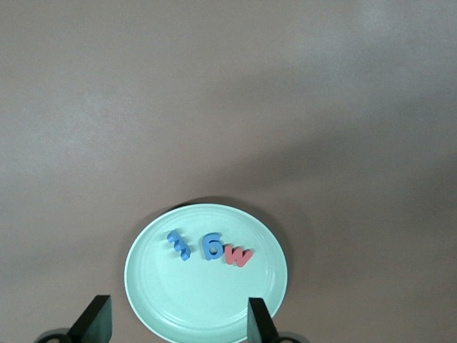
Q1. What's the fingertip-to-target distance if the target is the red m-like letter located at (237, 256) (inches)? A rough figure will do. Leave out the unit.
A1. 9

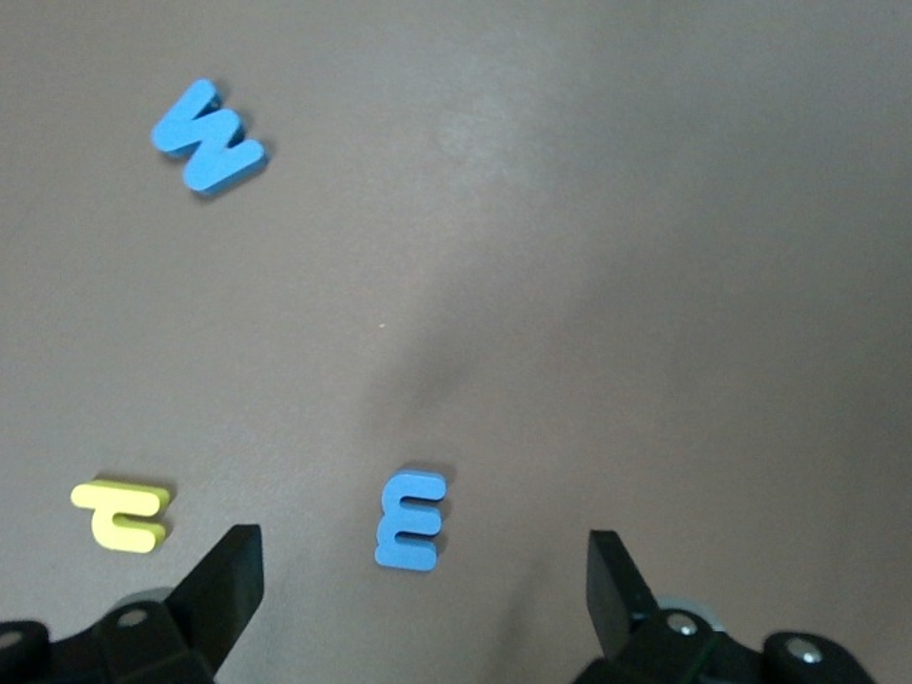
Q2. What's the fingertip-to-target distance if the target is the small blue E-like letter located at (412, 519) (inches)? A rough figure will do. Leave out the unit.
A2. 2

